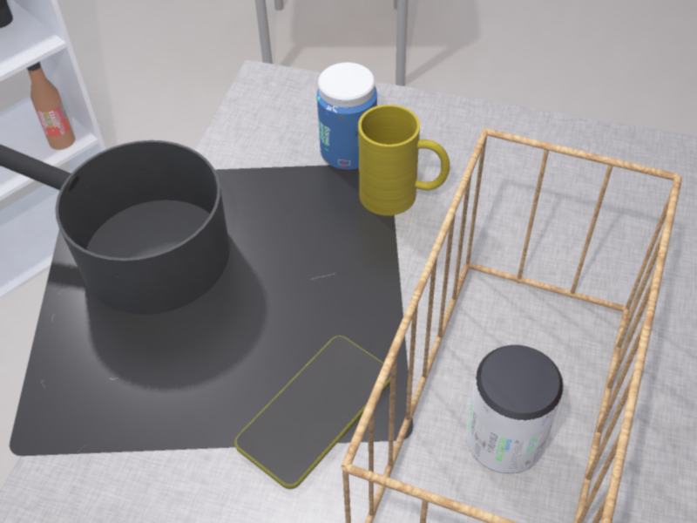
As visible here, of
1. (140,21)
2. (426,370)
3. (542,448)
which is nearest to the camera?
(542,448)

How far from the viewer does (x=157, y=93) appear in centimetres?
252.5

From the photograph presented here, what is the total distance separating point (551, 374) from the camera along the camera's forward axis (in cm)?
73.7

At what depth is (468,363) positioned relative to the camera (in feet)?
2.868

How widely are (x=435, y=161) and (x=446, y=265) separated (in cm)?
29.0

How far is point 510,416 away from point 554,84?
1.960 meters

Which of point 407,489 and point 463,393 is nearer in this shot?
point 407,489

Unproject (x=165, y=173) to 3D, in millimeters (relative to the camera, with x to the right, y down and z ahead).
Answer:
(-209, -101, 984)

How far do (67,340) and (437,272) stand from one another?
400 mm

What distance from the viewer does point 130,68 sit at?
260.0 centimetres

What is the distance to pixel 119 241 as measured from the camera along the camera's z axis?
0.980m

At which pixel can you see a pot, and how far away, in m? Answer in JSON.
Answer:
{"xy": [138, 221], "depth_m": 0.998}

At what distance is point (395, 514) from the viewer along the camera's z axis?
0.777 metres

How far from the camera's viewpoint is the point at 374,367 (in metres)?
0.864

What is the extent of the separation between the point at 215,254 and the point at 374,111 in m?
0.235

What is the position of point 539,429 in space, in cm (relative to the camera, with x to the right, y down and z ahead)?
(16.3, 14.3, 73.6)

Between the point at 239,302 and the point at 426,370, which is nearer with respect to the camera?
the point at 426,370

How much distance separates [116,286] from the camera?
0.884 metres

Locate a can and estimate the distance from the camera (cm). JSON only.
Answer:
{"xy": [512, 408], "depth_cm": 71.8}
